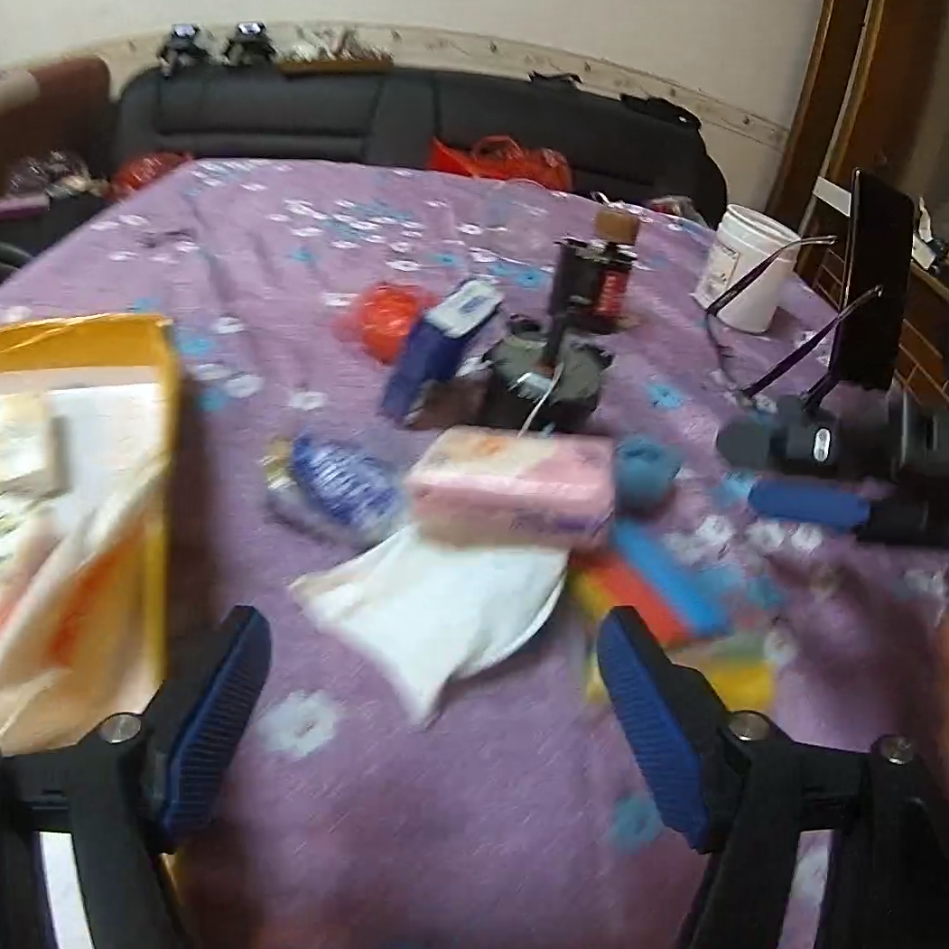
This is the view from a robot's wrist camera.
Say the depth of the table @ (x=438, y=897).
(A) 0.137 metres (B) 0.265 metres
A
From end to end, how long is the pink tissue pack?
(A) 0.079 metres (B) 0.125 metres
A
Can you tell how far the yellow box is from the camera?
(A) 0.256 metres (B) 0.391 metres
A
